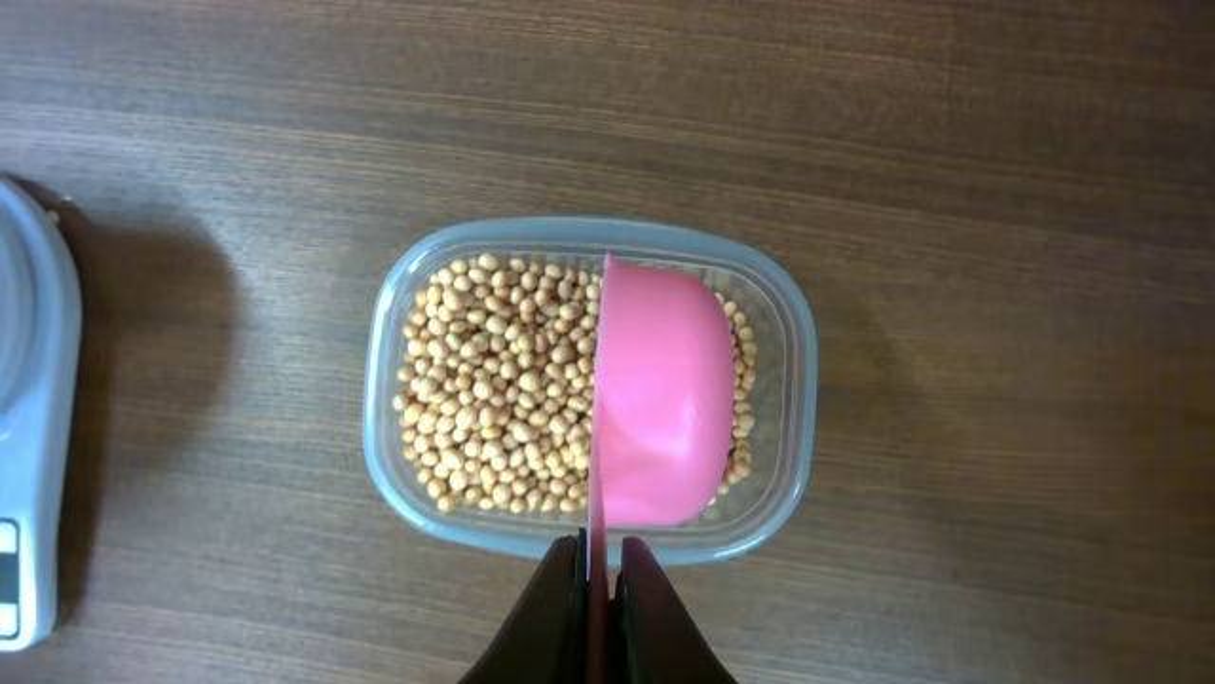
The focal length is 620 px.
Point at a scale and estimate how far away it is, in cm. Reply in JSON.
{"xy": [40, 285], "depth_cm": 27.0}
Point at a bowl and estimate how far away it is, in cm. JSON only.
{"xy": [566, 240], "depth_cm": 22.2}
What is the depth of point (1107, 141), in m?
0.294
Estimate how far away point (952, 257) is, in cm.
29.2
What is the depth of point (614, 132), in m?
0.296
